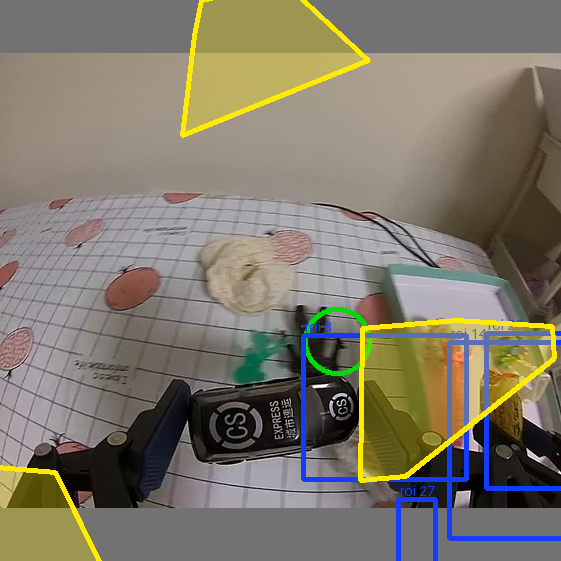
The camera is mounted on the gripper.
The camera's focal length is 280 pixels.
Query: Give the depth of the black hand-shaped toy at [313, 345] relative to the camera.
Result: 0.238 metres
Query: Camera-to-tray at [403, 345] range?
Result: 0.253 metres
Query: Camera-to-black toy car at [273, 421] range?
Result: 0.087 metres
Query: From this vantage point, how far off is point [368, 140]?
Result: 0.402 metres
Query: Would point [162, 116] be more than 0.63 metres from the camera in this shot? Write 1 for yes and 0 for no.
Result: 0
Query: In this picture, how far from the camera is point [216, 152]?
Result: 0.435 metres
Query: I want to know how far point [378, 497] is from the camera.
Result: 0.157 metres
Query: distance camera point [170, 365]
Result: 0.229 metres
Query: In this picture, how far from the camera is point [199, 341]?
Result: 0.251 metres
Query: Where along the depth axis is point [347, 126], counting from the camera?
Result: 0.391 metres
